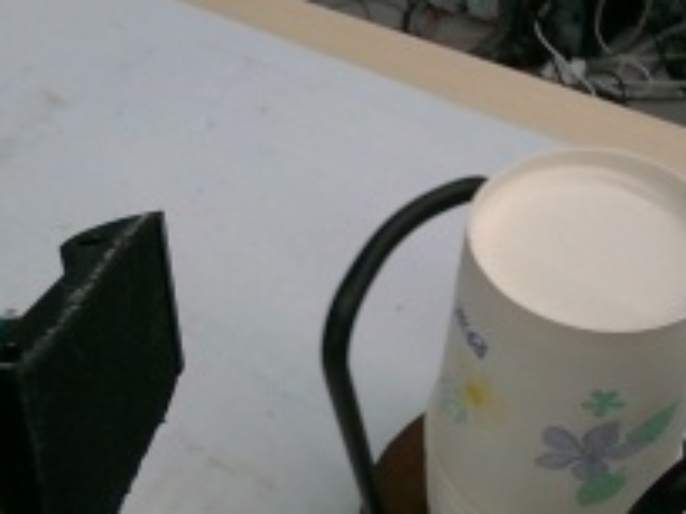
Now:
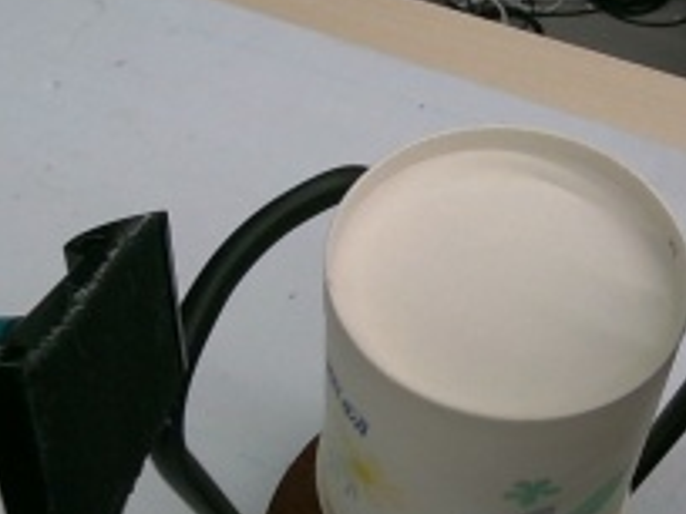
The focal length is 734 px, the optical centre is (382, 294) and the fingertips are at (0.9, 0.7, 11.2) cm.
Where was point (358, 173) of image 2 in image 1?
[480, 180]
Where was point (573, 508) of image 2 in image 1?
[634, 428]
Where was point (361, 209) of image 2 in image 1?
[493, 197]
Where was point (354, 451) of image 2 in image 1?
[470, 375]
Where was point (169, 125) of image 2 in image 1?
[301, 162]
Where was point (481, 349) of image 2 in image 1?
[573, 293]
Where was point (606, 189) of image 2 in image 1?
[671, 200]
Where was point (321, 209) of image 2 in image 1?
[442, 211]
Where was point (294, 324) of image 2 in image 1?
[399, 330]
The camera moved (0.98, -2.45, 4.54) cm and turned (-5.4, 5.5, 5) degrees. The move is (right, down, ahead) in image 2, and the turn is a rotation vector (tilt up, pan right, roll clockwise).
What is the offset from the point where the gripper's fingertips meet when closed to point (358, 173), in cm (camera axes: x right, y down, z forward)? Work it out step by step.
Same point in image 1: (480, 180)
Lens distortion: small
Without the rotation = (480, 180) rotated by (5.4, -5.5, -5) degrees = (397, 104)
Shift in y = 104 - 173 = -69 px
Pixels from centre = 104 - 294 = -190 px
Depth = (focal length * move down - pixels from centre * move ahead) / shift = (734 * (-2.45) - (-190) * 4.54) / (-69) = (-1798.3 - (-862.6)) / (-69) = -935.7 / (-69) = 13.6 cm
Right of the camera = (x - centre x) * depth / focal length = (358 - 382) * 13.6 / 734 = -0.4 cm
Down from the camera = (y - centre y) * depth / focal length = (173 - 294) * 13.6 / 734 = -2.2 cm
Offset = (right, down, depth) - fingertips = (-0.4, -2.2, 13.6) - (0.9, 0.7, 11.2) = (-1.3, -2.9, 2.4) cm
If I closed now, would that point be between the fingertips? no
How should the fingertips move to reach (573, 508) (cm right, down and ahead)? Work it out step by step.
Same point in image 1: (634, 428)
Lens distortion: small
Without the rotation = (634, 428) rotated by (5.4, -5.5, -5) degrees = (562, 336)
Shift in y = 336 - 508 = -172 px
Pixels from centre = 336 - 294 = 42 px
Depth = (focal length * move down - pixels from centre * move ahead) / shift = (734 * (-2.45) - 42 * 4.54) / (-172) = (-1798.3 - 190.68) / (-172) = -1988.98 / (-172) = 11.6 cm
Right of the camera = (x - centre x) * depth / focal length = (573 - 382) * 11.6 / 734 = 3.0 cm
Down from the camera = (y - centre y) * depth / focal length = (508 - 294) * 11.6 / 734 = 3.4 cm
Offset = (right, down, depth) - fingertips = (3.0, 3.4, 11.6) - (0.9, 0.7, 11.2) = (2.1, 2.7, 0.4) cm
If I closed now, would that point be between the fingertips? no
